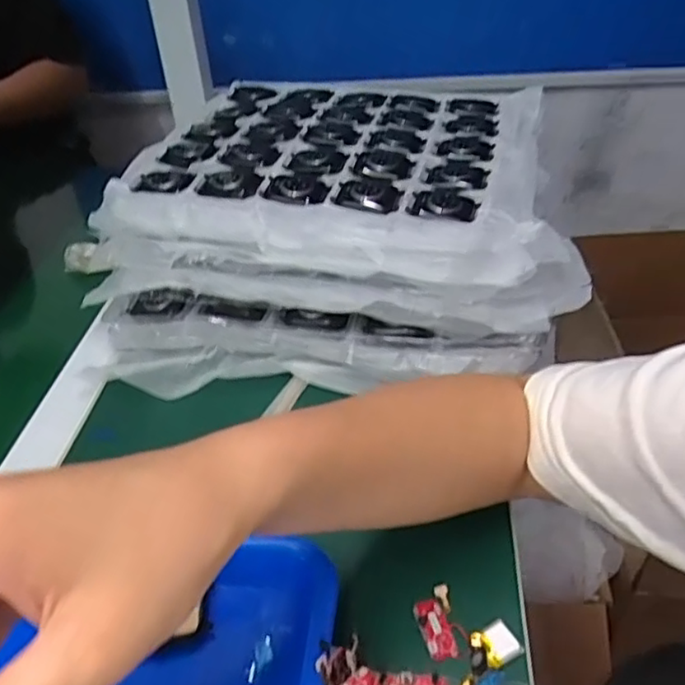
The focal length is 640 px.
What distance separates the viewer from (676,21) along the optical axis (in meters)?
0.859

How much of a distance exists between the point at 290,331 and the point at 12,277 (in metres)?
0.867

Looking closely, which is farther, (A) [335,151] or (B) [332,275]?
(A) [335,151]

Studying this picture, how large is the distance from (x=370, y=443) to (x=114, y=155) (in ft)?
3.535

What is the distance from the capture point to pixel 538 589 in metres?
0.741

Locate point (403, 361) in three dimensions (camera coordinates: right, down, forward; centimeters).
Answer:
(4.3, 1.3, 44.5)

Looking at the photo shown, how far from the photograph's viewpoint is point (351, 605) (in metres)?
0.345

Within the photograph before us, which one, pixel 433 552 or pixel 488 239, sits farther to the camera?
pixel 488 239

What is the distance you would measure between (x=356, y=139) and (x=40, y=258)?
0.877 m

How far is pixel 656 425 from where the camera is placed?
0.265 m

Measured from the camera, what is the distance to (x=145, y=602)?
0.564 feet

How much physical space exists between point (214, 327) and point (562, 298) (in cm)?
24.8

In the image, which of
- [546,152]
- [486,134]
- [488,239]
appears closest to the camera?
[488,239]

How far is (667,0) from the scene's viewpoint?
803 mm

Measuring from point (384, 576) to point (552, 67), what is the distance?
0.829 meters

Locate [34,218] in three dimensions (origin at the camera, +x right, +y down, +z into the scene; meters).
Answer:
(-0.563, -0.227, 1.172)

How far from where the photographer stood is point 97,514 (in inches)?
6.82

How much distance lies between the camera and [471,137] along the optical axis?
1.642 feet

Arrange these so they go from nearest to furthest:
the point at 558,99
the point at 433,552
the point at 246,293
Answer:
the point at 433,552 < the point at 246,293 < the point at 558,99

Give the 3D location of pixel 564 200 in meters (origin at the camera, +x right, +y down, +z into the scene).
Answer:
(0.415, -0.266, 1.197)

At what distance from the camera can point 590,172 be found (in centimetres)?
113.5

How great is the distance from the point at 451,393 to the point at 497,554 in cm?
9.7

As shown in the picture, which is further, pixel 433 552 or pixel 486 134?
pixel 486 134
